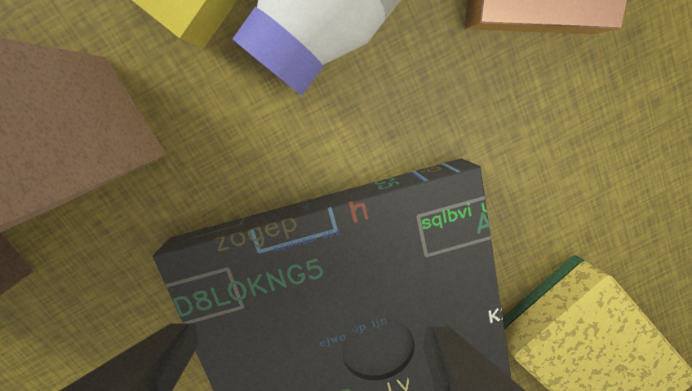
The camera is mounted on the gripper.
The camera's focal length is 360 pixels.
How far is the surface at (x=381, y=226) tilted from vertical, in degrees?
90 deg
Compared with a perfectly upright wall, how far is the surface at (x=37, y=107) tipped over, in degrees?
0 deg
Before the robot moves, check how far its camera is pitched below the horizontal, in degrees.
73 deg
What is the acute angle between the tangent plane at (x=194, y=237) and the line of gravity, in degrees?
0 deg
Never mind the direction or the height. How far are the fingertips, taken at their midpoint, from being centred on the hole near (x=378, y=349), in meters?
0.064 m
